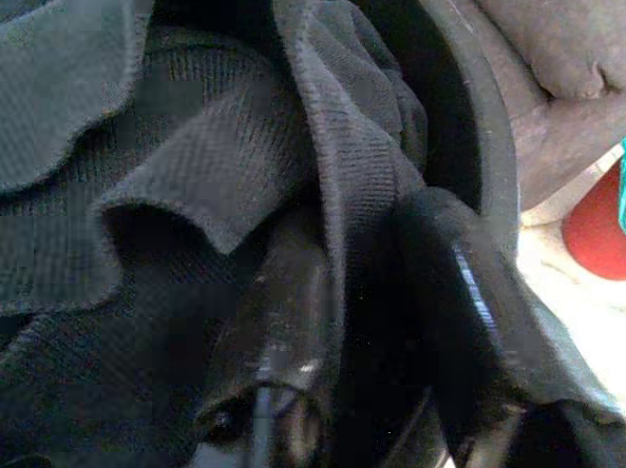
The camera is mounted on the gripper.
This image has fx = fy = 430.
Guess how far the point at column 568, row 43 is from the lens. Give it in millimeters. Roughly 529 mm from the viewpoint.
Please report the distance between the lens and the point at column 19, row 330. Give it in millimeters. Its depth is about 75 mm.
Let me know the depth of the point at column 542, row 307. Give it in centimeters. It's 6.4 cm away.
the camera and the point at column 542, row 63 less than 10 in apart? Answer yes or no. No.
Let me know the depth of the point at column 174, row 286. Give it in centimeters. I'd estimate 8.3 cm.
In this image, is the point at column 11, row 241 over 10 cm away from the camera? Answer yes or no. No.
